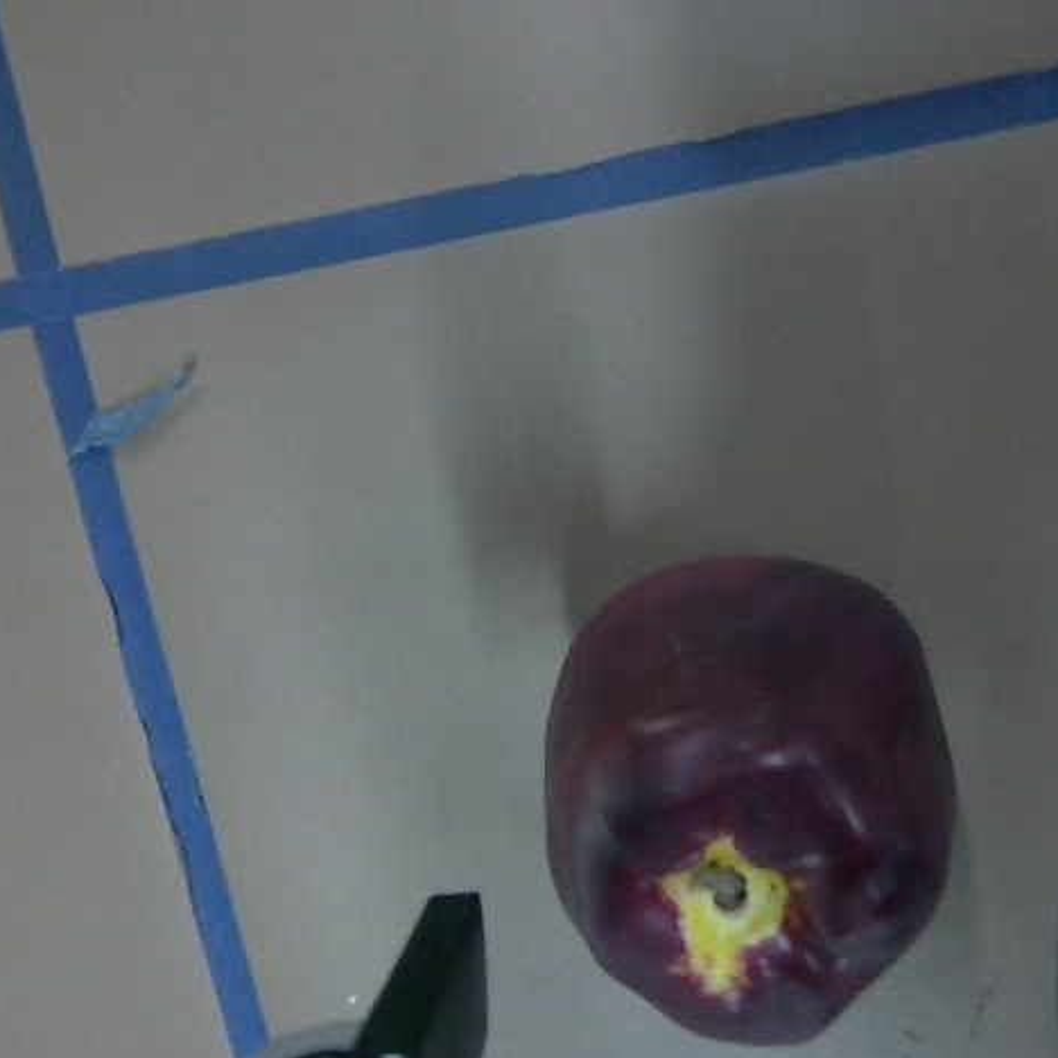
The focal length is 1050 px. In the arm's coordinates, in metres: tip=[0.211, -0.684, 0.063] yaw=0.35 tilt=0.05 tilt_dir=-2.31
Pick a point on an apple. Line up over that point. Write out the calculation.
Apple: at (753, 792)
Spot straight below the gripper: (768, 922)
Offset right in the image ≈ -0.002 m
Offset up in the image ≈ 0.023 m
Image right, in the arm's axes = (cos(yaw), sin(yaw)) = (cos(0.35), sin(0.35)) = (0.939, 0.343)
Image up, in the arm's axes = (-sin(yaw), cos(yaw)) = (-0.343, 0.939)
Move = offset right × image right + offset up × image up = -0.002 × (0.939, 0.343) + 0.023 × (-0.343, 0.939) = (-0.010, 0.021) m
New position = tip + move = (0.211, -0.684) + (-0.010, 0.021) = (0.201, -0.663) m
Length of the move = √((-0.010)² + 0.021²) = 0.023 m
Lined up already (within 0.02 m)? 0.023 ≥ 0.02, so no
